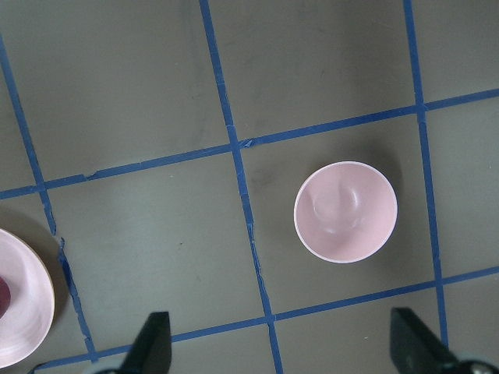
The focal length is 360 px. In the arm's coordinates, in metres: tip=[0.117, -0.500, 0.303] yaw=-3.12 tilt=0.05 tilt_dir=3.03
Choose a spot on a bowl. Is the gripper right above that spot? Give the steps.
Bowl: at (346, 211)
Going straight down, the gripper lands at: (250, 207)
Gap right in the image ≈ 0.122 m
Gap up in the image ≈ -0.009 m
Image right, in the arm's axes = (cos(yaw), sin(yaw)) = (cos(-3.12), sin(-3.12)) = (-1.000, -0.022)
Image up, in the arm's axes = (-sin(yaw), cos(yaw)) = (0.022, -1.000)
Move = gap right * image right + gap up * image up = 0.122 * (-1.000, -0.022) + (-0.009) * (0.022, -1.000) = (-0.122, 0.006) m
New position = tip + move = (0.117, -0.500) + (-0.122, 0.006) = (-0.005, -0.494) m
Length of the move = sqrt((-0.122)^2 + 0.006^2) = 0.122 m
Lined up (within 0.02 m)? 0.122 >= 0.02, so no
